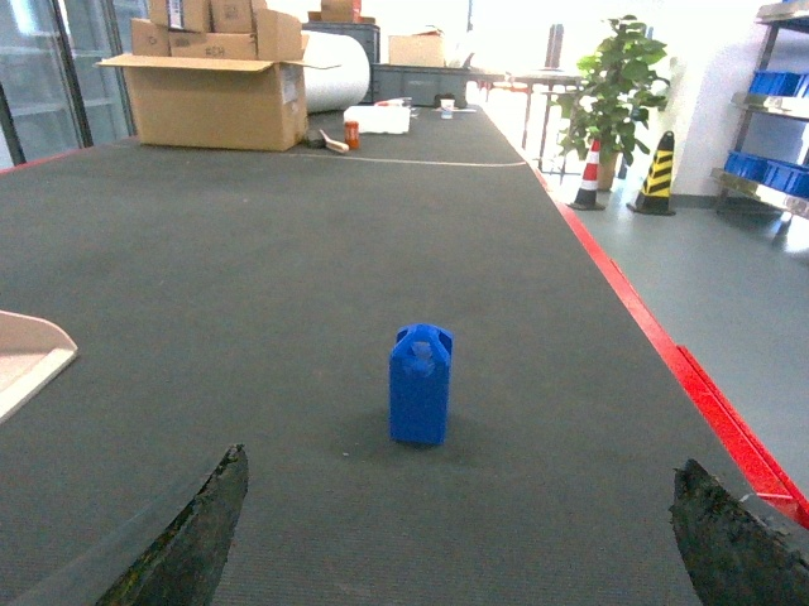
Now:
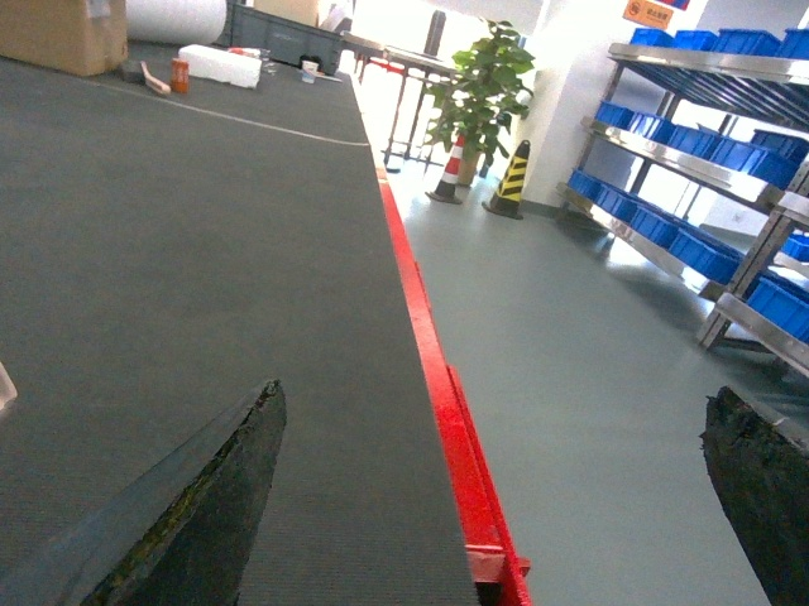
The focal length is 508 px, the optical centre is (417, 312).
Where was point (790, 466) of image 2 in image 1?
on the gripper
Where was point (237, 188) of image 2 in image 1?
[432, 218]
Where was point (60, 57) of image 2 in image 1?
[265, 139]
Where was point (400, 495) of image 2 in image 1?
[677, 450]
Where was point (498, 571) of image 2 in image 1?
[800, 512]
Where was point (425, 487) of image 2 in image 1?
[698, 444]
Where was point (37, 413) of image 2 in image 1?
[373, 395]
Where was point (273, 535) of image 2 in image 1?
[582, 479]
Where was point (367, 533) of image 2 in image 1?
[660, 479]
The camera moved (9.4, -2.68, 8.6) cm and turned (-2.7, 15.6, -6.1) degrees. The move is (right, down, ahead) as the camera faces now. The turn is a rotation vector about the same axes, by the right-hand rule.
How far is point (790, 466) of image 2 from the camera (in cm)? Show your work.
Match in image 1: it moves with the camera, so can't triangulate
Depth ~ 7.7 cm
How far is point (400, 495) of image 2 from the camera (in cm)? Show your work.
Match in image 1: (677, 450)
Lens distortion: small
With the camera's turn undone = (677, 450) rotated by (2.7, -15.6, 6.1) degrees = (506, 431)
Shift in x = 506 - 400 = 106 px
Pixels from centre = 506 - 417 = 89 px
Depth = (focal length * move right - pixels from centre * move ahead) / shift = (508 * 9.4 - 89 * 8.6) / 106 = (4775.2 - 765.4) / 106 = 4009.8 / 106 = 37.8 cm
